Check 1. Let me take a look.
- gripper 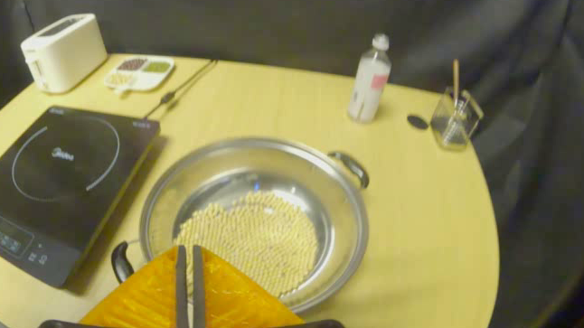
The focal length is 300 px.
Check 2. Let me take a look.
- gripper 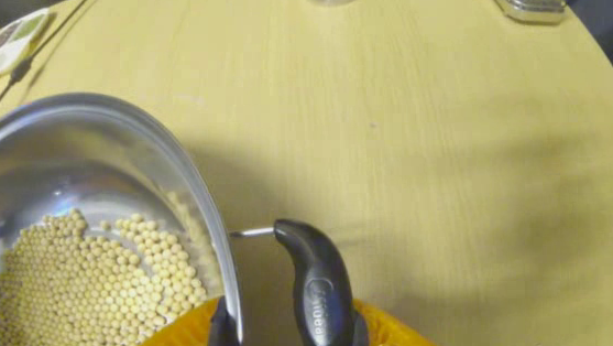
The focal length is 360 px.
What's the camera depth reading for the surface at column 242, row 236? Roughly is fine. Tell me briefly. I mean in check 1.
39 centimetres or so.
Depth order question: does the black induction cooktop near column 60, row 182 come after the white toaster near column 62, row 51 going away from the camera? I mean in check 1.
No
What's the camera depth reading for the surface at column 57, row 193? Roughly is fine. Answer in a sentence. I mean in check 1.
That's 30 centimetres.
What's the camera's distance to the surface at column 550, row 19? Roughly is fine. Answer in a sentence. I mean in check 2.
It's about 28 centimetres away.
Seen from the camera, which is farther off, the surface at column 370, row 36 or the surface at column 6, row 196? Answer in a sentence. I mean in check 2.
The surface at column 370, row 36 is the more distant one.
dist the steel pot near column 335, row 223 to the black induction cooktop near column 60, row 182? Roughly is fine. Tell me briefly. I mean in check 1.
Around 39 centimetres.
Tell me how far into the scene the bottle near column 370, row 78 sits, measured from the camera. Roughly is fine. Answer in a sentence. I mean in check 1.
It's about 52 centimetres away.
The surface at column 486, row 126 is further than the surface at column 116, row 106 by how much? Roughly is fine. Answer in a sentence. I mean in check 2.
That's about 8 centimetres.
